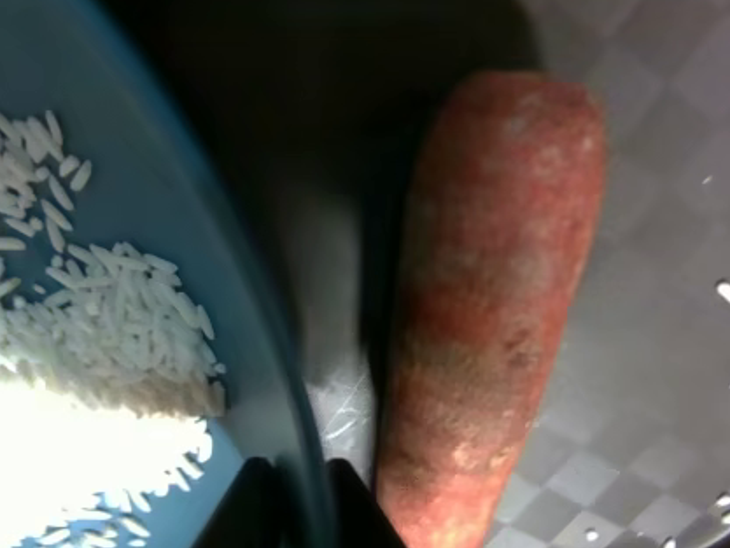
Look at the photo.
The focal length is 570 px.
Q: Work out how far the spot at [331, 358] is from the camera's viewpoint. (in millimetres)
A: Roughly 106 mm.
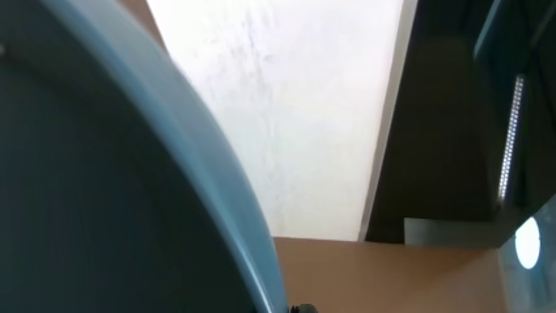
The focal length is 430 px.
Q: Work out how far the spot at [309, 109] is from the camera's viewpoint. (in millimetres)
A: Roughly 769 mm.
